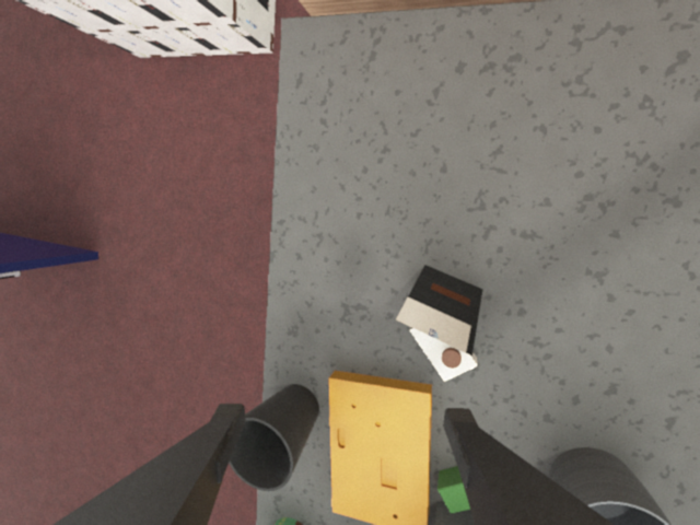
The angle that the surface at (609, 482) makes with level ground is 88°.
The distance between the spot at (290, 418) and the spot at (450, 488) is 18.1 centimeters.
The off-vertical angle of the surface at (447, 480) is 1°.
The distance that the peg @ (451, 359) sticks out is 0.7 centimeters.
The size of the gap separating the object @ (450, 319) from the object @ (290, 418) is 17.4 centimeters.
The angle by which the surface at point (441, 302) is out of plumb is 16°.
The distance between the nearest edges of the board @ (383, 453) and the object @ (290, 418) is 1.9 centimeters.
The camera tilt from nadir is 21°.
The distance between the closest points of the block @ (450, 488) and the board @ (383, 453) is 1.0 centimeters.
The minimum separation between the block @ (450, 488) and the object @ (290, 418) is 14.8 centimeters.
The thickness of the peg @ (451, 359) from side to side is 1.9 centimeters.
